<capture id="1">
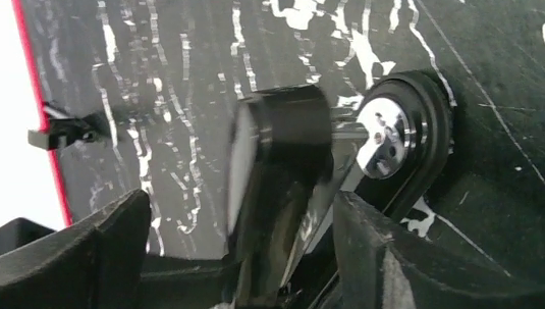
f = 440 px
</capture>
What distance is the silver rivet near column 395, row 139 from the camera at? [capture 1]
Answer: 14.8 cm
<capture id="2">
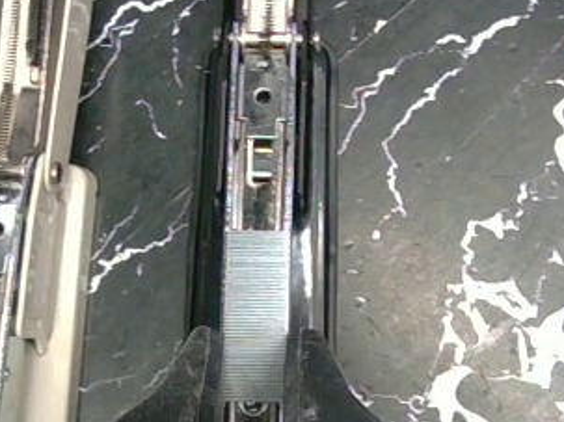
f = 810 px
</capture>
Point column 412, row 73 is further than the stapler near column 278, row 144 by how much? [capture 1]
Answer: 2.9 cm
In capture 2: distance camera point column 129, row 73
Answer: 23.0 cm
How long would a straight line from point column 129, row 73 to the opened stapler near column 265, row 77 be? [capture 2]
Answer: 5.0 cm
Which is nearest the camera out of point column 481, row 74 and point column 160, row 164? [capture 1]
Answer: Point column 481, row 74
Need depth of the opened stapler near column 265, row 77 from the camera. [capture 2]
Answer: 19.9 cm
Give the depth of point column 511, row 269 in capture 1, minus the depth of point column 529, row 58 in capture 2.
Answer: -7.3 cm
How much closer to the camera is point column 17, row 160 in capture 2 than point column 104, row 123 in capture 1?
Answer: 16.7 cm
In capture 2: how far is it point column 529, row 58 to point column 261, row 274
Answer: 11.6 cm
